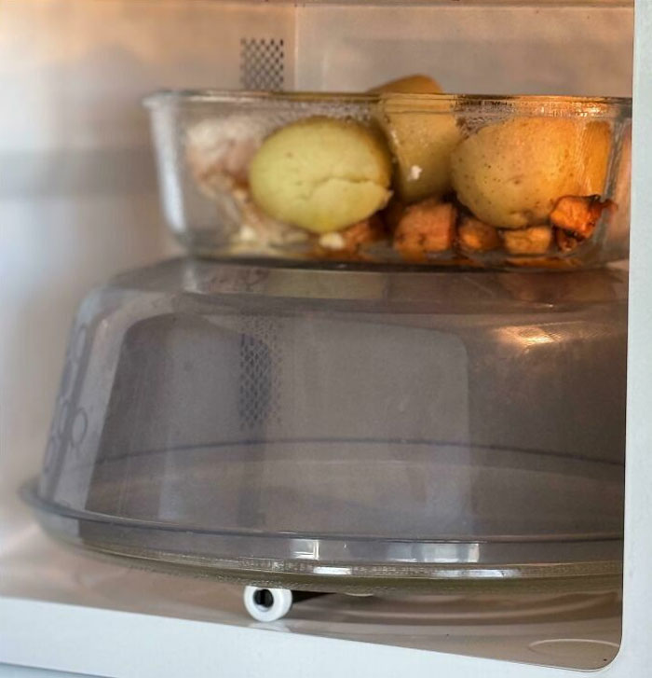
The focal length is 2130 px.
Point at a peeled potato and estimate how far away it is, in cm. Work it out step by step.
Location: (529, 168)
Edge pixels: (455, 188), (609, 145)
Span in the image = √((609 − 455)² + (188 − 145)²) = 160 px
Real span ≈ 6.2 cm
Depth = focal length × real span ÷ span in the image = 2130 × 6.2 ÷ 160 = 82.5 cm
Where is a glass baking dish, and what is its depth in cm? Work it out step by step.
Location: (395, 176)
Edge pixels: (160, 169), (626, 184)
Span in the image = √((626 − 160)² + (184 − 169)²) = 466 px
Real span ≈ 18.7 cm
Depth = focal length × real span ÷ span in the image = 2130 × 18.7 ÷ 466 = 85.5 cm
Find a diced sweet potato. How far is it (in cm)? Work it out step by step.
Location: (353, 237)
Edge pixels: (321, 249), (384, 226)
Span in the image = √((384 − 321)² + (249 − 226)²) = 67 px
Real span ≈ 2.7 cm
Depth = focal length × real span ÷ span in the image = 2130 × 2.7 ÷ 67 = 85.8 cm
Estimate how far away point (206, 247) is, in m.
0.921
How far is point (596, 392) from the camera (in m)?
0.810
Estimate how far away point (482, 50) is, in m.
0.848
